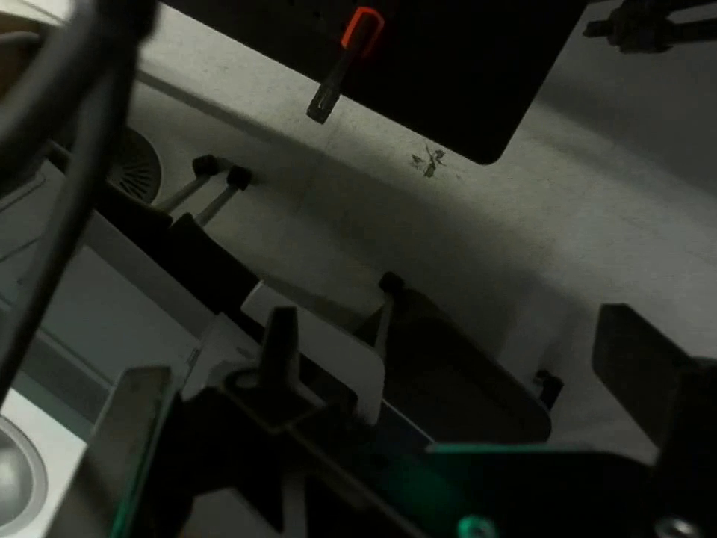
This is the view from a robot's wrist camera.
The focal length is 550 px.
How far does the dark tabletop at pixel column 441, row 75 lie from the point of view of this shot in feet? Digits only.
1.7

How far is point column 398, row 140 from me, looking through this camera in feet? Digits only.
4.2

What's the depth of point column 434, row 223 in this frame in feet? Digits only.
4.4

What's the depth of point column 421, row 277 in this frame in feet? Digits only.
4.6

